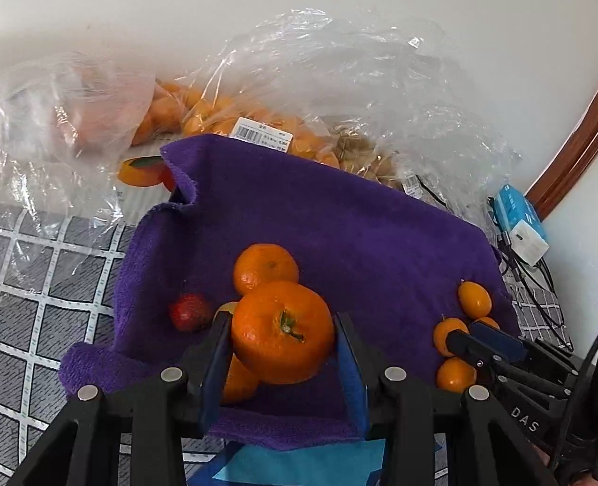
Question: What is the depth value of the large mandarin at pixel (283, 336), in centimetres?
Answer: 10.0 cm

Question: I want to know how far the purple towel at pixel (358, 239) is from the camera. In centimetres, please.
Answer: 25.3 cm

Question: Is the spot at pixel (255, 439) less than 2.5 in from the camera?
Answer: no

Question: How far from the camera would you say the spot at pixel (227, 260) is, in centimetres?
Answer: 19.3 cm

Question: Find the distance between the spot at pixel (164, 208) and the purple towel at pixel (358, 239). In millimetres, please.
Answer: 165 mm

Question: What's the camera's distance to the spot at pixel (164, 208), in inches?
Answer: 6.0 in

